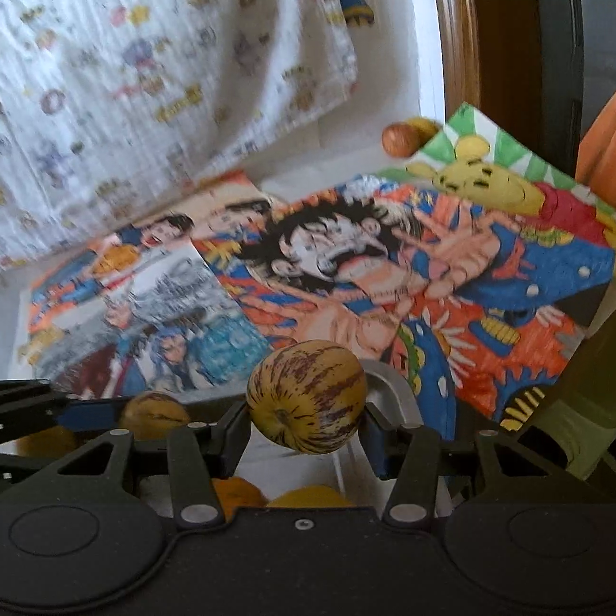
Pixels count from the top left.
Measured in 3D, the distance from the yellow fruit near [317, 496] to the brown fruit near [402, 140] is 533 millimetres.
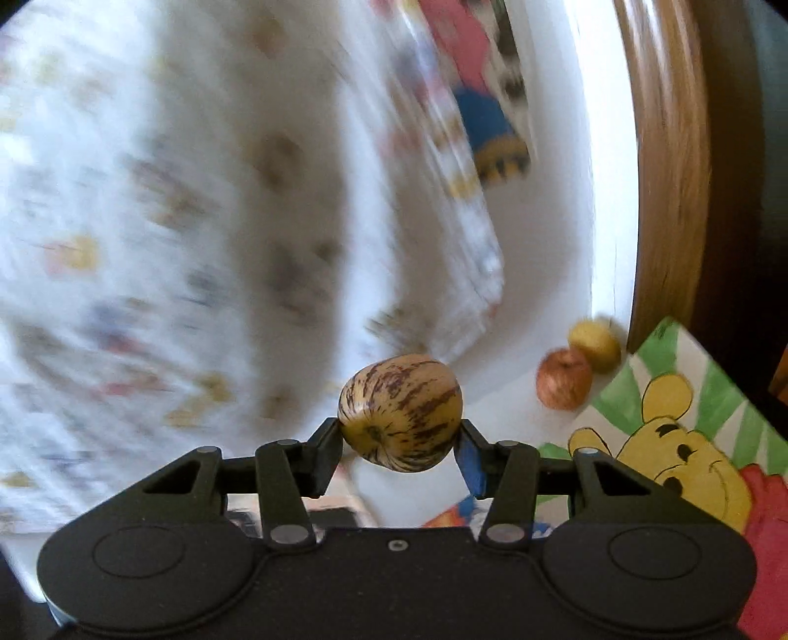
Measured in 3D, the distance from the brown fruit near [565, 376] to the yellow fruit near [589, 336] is 66 millimetres.
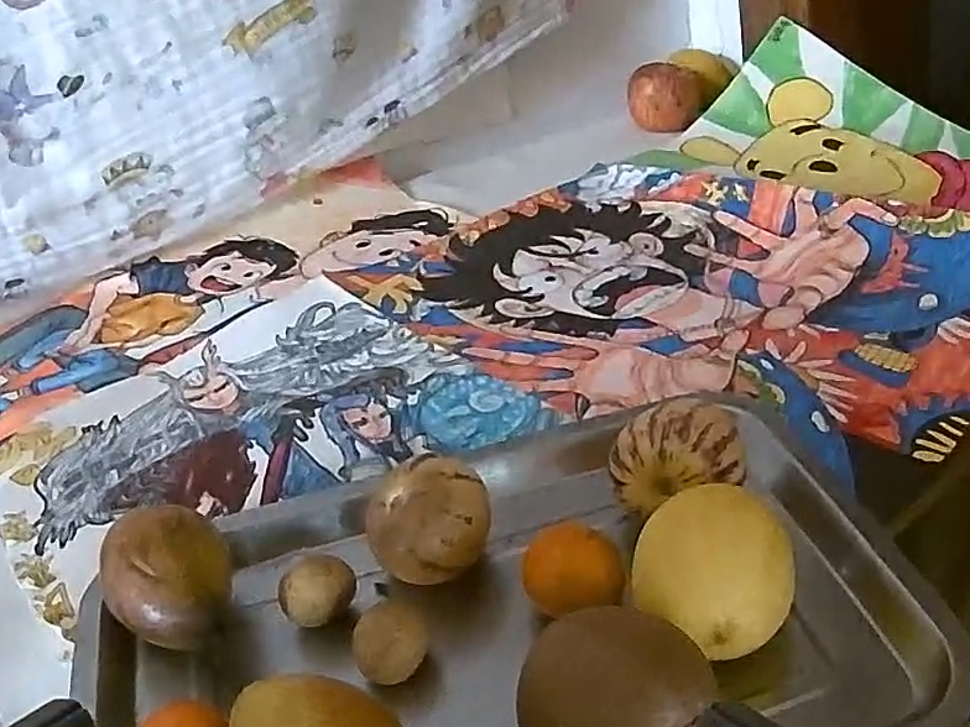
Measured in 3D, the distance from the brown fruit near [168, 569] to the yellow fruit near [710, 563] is 185 millimetres.
